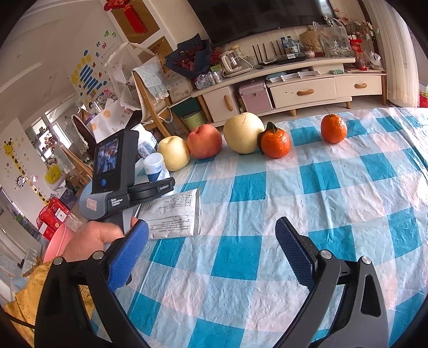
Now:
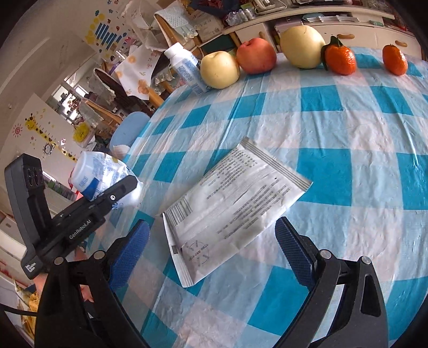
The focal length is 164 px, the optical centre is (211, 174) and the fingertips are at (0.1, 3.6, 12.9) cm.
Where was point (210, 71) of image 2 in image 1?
[164, 157]
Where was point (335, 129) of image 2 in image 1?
[254, 217]
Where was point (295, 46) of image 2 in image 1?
[234, 136]
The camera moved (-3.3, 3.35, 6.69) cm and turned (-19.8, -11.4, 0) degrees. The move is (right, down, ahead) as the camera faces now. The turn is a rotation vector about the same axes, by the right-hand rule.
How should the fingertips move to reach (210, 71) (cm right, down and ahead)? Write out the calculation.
Match in image 1: (164, 157)
Lens distortion: too large to triangulate
Depth ≈ 26.1 cm
Right of the camera ≈ -0.2 cm
Down from the camera ≈ -19.1 cm
From the fingertips = (right, down, depth) − fingertips = (-0.2, -19.1, 26.1) − (0.1, 3.6, 12.9) = (-0.3, -22.7, 13.2) cm
Between the fingers? no
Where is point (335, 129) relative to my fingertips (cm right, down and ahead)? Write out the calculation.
Match in image 1: (254, 217)
Lens distortion: too large to triangulate
Depth ≈ 13.0 cm
Right of the camera ≈ 13.0 cm
Down from the camera ≈ -4.7 cm
From the fingertips = (right, down, depth) − fingertips = (13.0, -4.7, 13.0) − (0.1, 3.6, 12.9) = (12.9, -8.3, 0.1) cm
Between the fingers? no
